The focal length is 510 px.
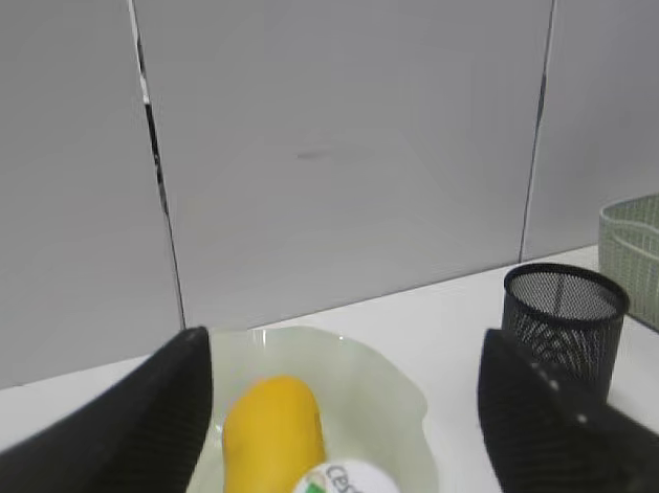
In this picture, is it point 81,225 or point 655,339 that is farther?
point 655,339

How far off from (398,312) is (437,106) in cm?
20.8

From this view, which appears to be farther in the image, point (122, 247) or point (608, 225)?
point (608, 225)

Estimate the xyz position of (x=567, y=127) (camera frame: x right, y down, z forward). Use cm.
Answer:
(26.1, -13.1, 56.5)

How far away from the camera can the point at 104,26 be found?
36.2 cm

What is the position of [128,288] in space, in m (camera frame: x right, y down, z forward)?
(-0.173, 0.036, 0.449)

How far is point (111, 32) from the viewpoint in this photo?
366 millimetres

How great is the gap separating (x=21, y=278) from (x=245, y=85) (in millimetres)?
235

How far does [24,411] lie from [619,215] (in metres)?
0.588

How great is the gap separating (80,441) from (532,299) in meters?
0.378

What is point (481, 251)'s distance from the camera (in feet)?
1.950

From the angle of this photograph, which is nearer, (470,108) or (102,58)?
(102,58)

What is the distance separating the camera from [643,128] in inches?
24.03

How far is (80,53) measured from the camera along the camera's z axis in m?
0.364

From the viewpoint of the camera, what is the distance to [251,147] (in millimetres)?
438

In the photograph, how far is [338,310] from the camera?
20.98 inches

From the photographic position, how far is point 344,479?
0.468ft
